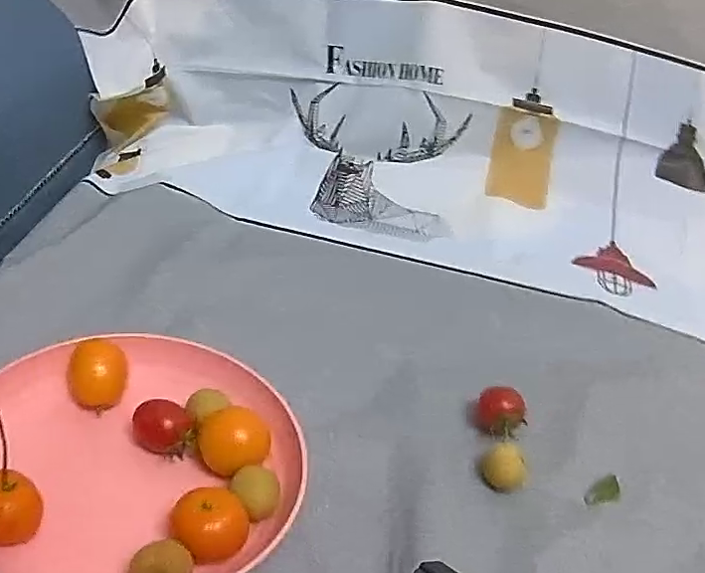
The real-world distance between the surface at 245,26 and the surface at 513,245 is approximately 33.1 cm.
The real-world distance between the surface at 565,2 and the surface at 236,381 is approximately 48.7 cm.
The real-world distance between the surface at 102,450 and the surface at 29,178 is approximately 28.4 cm.
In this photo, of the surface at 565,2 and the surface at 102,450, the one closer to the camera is the surface at 102,450.
